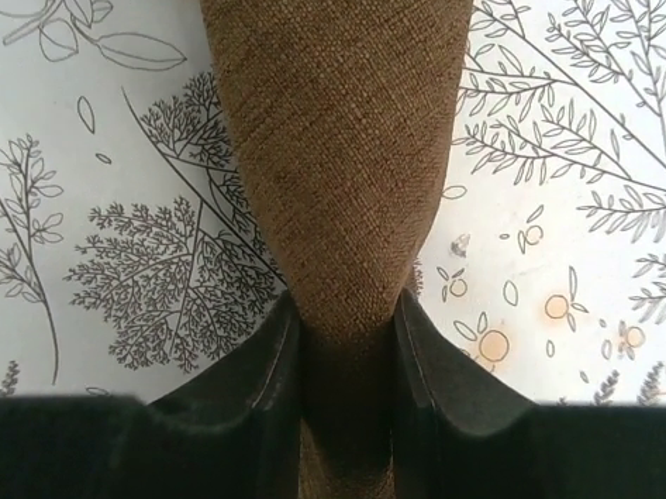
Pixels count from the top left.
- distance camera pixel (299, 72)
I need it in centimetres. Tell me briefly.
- The camera is separated from pixel (299, 72) by 10.6 centimetres.
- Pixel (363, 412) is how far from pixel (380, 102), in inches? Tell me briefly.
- Pixel (363, 412) lies at a distance from pixel (380, 102) of about 2.7 inches.
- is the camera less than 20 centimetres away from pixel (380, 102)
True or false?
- True
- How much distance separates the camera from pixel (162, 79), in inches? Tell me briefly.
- The depth of pixel (162, 79) is 5.5 inches.
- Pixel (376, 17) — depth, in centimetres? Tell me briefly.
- In camera coordinates, pixel (376, 17) has a depth of 10.5 centimetres.
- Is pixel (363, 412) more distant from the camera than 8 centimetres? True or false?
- True
